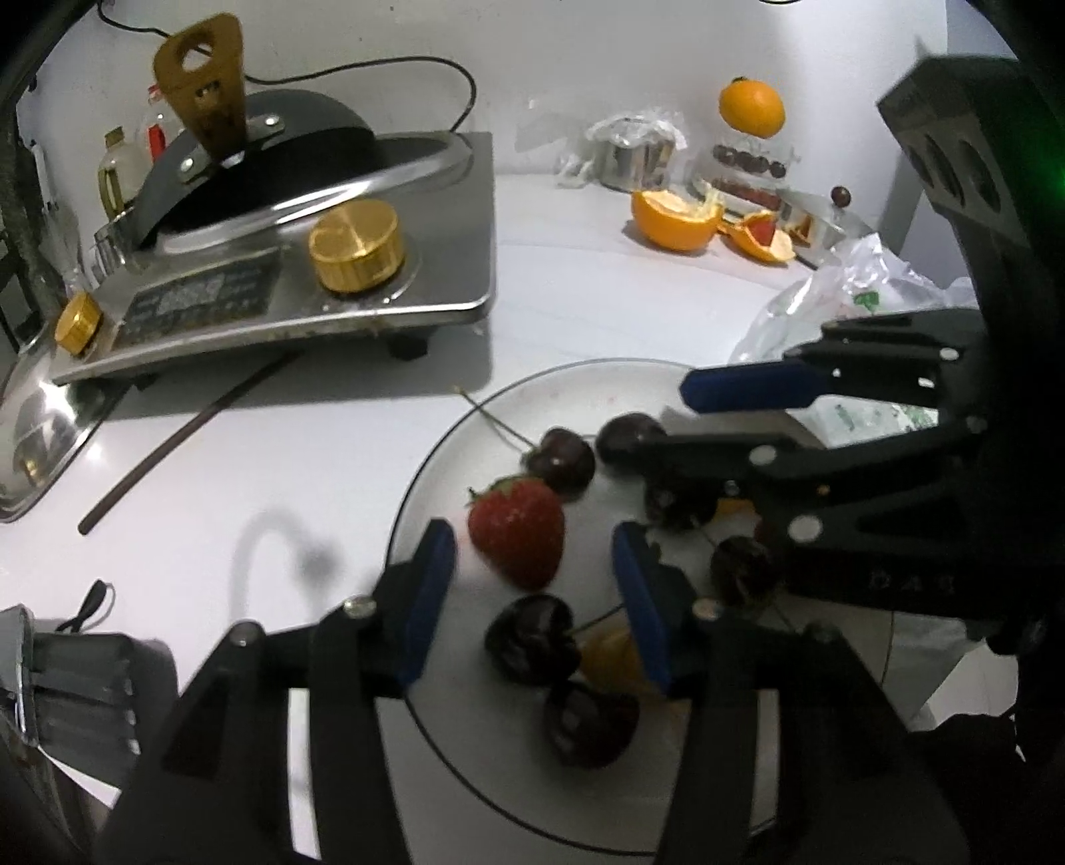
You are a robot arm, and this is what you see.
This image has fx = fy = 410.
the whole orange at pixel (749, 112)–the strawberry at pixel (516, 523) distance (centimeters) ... 57.8
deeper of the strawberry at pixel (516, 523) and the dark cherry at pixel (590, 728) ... strawberry
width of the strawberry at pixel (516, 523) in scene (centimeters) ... 3.3
